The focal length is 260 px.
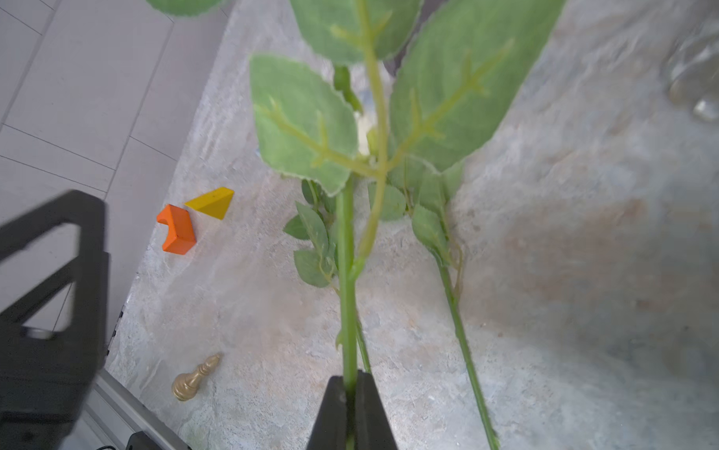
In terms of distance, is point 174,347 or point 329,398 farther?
point 174,347

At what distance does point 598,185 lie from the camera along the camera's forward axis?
21.5 cm

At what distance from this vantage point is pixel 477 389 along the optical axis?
0.209 meters

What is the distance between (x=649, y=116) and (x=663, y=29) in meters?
0.077

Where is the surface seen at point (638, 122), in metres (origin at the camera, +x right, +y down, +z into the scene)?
(0.215, -0.074, 0.212)

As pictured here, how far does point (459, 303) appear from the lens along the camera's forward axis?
23.0cm

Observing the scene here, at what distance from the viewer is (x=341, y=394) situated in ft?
0.264

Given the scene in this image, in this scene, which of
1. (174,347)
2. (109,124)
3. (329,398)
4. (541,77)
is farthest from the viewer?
(109,124)

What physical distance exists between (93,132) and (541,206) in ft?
2.053

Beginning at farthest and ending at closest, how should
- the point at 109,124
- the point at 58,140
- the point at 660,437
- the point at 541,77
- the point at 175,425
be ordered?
the point at 109,124
the point at 58,140
the point at 175,425
the point at 541,77
the point at 660,437

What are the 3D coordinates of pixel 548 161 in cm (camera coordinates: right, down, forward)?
(16.2, -5.0, 23.4)

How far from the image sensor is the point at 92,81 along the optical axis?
1.339ft

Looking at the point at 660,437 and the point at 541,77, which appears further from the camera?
the point at 541,77

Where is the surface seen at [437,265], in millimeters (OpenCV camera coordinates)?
(71, 35, 246)

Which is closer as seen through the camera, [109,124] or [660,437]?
[660,437]

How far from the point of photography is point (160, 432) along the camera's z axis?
1.041ft

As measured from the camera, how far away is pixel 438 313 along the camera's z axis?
235 mm

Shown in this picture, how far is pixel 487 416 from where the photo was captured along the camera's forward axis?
7.95 inches

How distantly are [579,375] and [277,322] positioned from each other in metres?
0.269

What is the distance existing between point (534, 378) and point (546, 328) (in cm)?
3.5

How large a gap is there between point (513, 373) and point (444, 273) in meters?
0.085

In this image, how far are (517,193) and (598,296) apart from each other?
91 millimetres

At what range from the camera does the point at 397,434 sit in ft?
0.727
